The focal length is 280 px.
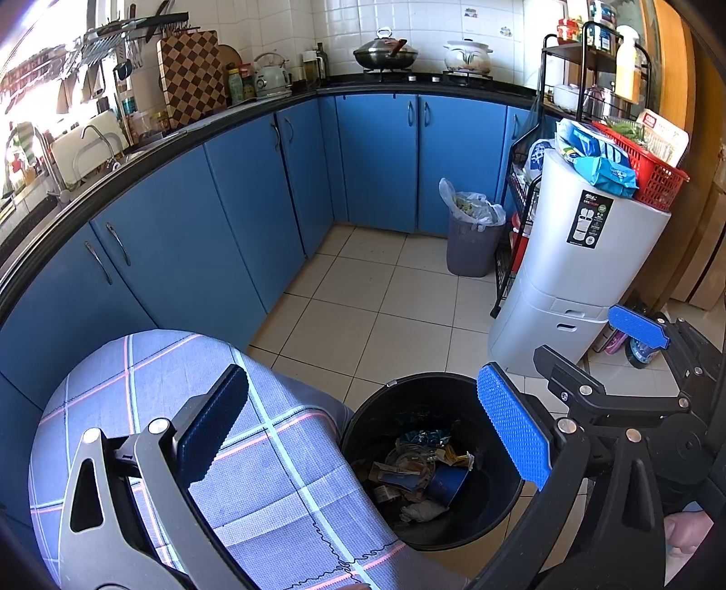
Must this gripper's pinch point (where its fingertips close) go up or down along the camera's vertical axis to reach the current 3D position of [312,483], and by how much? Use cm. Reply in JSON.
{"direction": "down", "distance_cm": 12.5}

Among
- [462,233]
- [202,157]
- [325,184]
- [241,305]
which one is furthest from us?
[325,184]

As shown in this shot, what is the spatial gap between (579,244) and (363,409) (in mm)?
573

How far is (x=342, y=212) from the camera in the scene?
1.481 meters

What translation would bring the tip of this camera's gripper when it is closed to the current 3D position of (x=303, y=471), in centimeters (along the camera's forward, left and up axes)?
(6.9, 5.0, -11.7)

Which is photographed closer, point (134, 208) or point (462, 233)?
point (134, 208)

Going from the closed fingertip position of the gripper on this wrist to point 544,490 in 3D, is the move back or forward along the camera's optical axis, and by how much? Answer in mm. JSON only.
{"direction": "back", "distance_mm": 88}

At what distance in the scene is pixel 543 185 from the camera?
538 mm

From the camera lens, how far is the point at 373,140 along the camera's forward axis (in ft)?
3.728

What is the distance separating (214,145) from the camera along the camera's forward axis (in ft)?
2.055

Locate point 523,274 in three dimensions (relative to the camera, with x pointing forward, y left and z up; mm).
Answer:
(704, -460, 51)

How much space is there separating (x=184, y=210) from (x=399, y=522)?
0.842 m

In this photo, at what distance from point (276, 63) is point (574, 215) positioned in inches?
58.46

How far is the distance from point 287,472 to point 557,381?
21.5cm

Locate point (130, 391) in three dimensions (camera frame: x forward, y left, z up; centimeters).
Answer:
(24.7, 29.4, -12.6)

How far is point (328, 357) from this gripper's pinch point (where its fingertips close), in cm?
88.0

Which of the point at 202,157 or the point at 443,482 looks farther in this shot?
the point at 202,157

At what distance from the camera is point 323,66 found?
4.010ft

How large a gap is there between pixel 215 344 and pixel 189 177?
53.1 cm

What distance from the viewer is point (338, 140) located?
118.7 cm

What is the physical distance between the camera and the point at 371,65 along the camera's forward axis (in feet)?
3.450

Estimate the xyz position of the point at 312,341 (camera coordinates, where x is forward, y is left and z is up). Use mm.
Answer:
(1036, 187, -183)

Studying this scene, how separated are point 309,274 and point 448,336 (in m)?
0.684

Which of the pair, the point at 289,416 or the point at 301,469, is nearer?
the point at 301,469

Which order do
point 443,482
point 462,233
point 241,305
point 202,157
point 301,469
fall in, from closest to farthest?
point 301,469 < point 443,482 < point 202,157 < point 241,305 < point 462,233

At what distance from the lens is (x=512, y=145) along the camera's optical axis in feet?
2.901

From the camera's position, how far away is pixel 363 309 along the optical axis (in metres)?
1.132
